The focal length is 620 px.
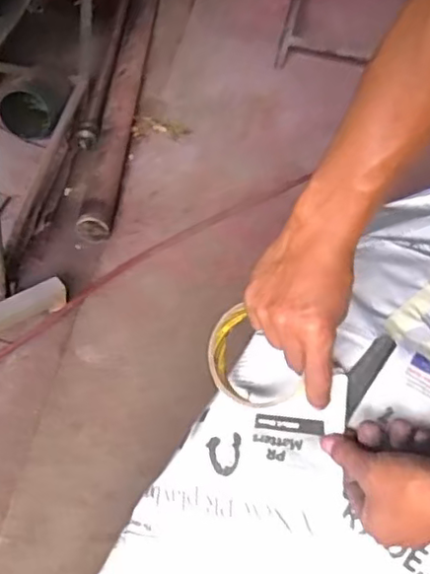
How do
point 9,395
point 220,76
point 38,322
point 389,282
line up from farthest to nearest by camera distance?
point 220,76 → point 38,322 → point 9,395 → point 389,282

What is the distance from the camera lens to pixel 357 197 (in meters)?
0.438

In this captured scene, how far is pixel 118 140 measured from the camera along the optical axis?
1616mm

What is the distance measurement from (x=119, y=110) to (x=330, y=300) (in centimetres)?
136.7

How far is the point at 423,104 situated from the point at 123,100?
1.428 meters

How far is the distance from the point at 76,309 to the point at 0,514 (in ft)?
1.439

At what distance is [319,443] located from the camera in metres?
0.501

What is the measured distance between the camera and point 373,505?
1.472 feet

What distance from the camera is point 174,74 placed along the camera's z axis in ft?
6.331

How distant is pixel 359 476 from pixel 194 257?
1.030 metres

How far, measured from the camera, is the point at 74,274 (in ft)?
4.367

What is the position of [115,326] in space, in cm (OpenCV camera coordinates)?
(-20.8, 8.2, 126.3)

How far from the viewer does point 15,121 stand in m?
1.555

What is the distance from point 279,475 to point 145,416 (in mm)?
663

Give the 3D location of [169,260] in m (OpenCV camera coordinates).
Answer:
(-0.112, -0.060, 1.428)

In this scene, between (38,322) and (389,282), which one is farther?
(38,322)

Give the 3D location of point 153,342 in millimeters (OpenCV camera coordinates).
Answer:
(-129, 111, 1243)

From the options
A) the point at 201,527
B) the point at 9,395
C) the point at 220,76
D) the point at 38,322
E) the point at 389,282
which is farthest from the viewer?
the point at 220,76

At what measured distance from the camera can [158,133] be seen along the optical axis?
5.685ft

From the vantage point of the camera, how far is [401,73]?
0.399 meters

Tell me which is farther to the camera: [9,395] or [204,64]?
[204,64]

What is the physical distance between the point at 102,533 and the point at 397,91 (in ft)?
2.735
